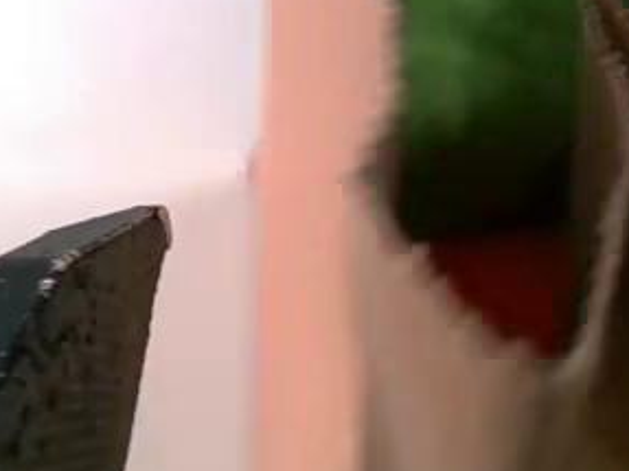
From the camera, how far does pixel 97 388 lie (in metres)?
0.080

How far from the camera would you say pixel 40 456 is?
0.227ft

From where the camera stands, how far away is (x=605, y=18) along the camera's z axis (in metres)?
0.071

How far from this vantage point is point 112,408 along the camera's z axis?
0.084m

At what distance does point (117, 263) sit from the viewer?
8.6cm

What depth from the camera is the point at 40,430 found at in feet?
0.227

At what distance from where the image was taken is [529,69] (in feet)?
0.274

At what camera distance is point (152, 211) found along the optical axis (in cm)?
9.8

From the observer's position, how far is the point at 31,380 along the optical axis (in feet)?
0.224
